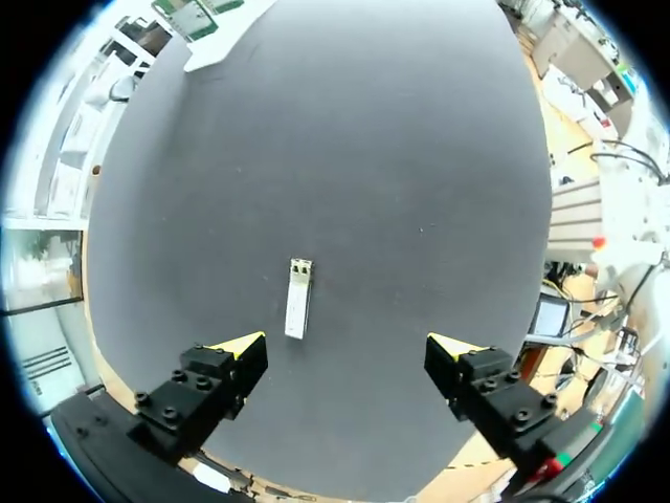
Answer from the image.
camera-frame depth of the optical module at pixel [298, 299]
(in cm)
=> 14.4 centimeters
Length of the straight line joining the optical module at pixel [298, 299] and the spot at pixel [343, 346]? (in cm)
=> 4.6 centimeters
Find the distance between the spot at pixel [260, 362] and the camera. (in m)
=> 0.093 meters
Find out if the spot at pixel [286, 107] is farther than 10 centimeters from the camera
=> Yes
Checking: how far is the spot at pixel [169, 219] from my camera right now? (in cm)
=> 16.2 centimeters
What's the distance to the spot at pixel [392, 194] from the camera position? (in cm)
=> 14.4 centimeters
